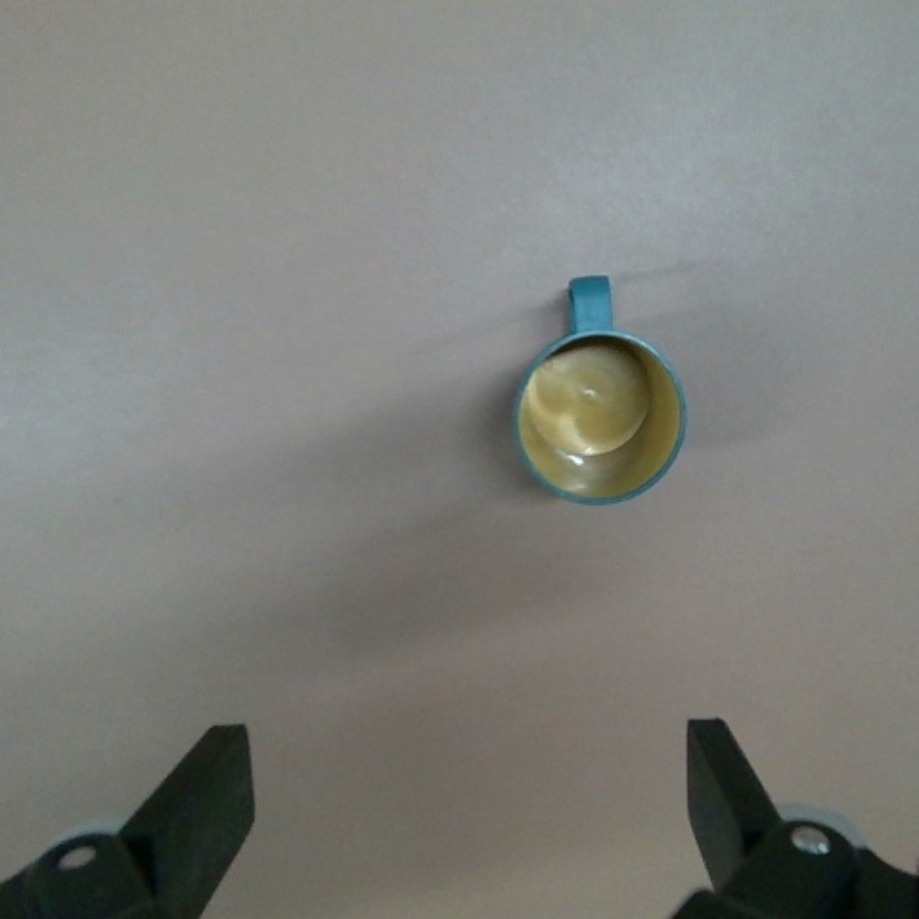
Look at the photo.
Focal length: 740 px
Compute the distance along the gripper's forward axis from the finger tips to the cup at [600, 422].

approximately 284 mm

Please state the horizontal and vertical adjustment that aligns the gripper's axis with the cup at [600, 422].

right by 60 mm and up by 51 mm

